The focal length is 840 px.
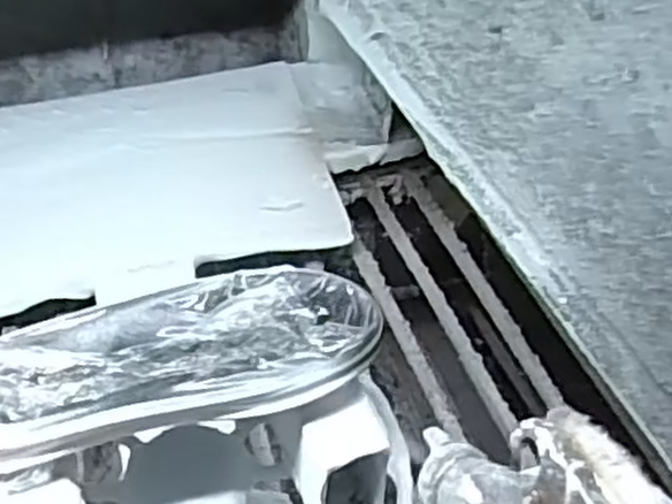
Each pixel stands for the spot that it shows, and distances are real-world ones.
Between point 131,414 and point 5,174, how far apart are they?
85.3 centimetres

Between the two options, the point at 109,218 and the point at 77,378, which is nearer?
the point at 77,378

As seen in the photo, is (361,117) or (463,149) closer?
(463,149)

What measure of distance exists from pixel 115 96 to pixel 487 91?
2.329ft

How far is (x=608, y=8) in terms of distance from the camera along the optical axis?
26.31 inches

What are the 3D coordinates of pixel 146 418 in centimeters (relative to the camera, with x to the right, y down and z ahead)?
(-9.5, 8.3, 41.8)

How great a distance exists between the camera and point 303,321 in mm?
456

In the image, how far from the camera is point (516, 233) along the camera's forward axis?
88.0 cm

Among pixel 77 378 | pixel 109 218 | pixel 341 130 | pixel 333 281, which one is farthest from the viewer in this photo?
pixel 341 130

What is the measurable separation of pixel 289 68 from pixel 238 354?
1.028 metres

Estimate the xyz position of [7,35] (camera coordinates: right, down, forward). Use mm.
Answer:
(-662, -437, 1685)

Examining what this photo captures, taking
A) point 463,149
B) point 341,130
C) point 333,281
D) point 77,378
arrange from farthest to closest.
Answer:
1. point 341,130
2. point 463,149
3. point 333,281
4. point 77,378

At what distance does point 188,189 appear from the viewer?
1116 mm

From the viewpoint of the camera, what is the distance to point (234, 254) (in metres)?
1.021

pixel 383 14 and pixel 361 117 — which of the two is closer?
pixel 383 14

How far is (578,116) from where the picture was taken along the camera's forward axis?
2.441 ft

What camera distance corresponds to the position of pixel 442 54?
0.983 m

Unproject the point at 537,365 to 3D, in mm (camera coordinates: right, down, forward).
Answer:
(232, 130, 966)

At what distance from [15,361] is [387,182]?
902 mm

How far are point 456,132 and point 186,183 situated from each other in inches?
14.64

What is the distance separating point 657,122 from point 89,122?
0.901 m

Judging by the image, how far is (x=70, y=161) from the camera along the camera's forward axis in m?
1.184

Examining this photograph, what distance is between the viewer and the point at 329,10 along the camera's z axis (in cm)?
128.5
